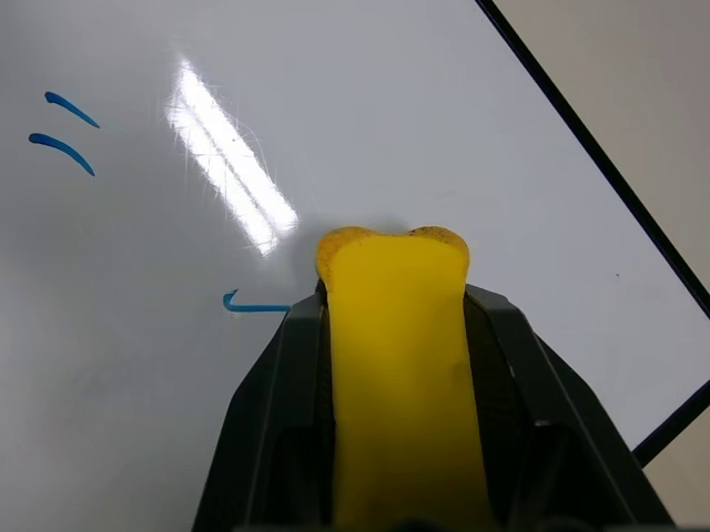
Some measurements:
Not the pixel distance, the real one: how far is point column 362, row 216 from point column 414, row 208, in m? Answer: 0.015 metres
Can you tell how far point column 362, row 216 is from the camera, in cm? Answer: 11.8 centimetres
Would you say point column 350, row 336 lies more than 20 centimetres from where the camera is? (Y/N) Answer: N
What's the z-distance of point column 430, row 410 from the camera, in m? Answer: 0.078 metres
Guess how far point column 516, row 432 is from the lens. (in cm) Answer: 6.5 centimetres
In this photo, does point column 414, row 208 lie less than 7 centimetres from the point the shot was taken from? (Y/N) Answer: N
